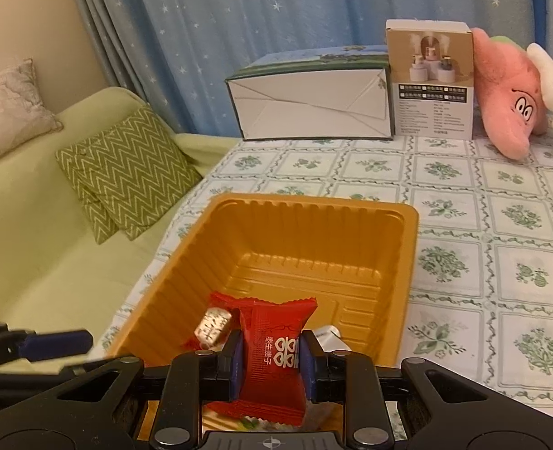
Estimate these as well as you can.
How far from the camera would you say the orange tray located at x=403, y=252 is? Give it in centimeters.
The range from the camera to the orange tray located at x=403, y=252 is 25.7 centimeters.
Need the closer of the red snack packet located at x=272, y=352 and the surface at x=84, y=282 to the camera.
Of the two, the red snack packet located at x=272, y=352 and the surface at x=84, y=282, the one nearest the camera is the red snack packet located at x=272, y=352.
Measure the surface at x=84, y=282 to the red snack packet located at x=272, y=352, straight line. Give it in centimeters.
As the crow flies, the surface at x=84, y=282 to the red snack packet located at x=272, y=352 is 103.5 centimeters.
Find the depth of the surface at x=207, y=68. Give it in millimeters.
Looking through the camera, the surface at x=207, y=68 is about 1118 millimeters away.
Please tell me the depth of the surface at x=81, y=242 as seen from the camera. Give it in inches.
The camera sees the surface at x=81, y=242 at a depth of 44.4 inches.
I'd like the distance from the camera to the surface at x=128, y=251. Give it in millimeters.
Looking through the camera, the surface at x=128, y=251 is about 1028 millimeters away.
